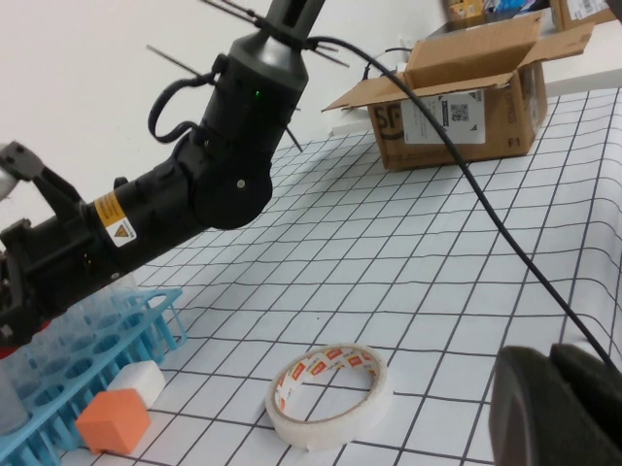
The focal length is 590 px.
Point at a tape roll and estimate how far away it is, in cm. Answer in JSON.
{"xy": [329, 393], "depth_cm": 45.1}
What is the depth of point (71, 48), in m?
0.787
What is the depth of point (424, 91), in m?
0.747
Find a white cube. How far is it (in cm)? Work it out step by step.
Pixel: (141, 382)
Endpoints: (121, 371), (161, 390)
Apparent size = √((161 − 121)² + (390 − 371)²) = 44 px
True size ≈ 3.8 cm
Depth = focal length × true size / apparent size = 590 × 3.8 / 44 = 51.0 cm
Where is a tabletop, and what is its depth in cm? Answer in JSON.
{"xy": [389, 263], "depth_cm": 60.7}
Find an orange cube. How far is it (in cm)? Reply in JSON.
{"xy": [113, 423], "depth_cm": 44.4}
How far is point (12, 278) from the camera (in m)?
0.406
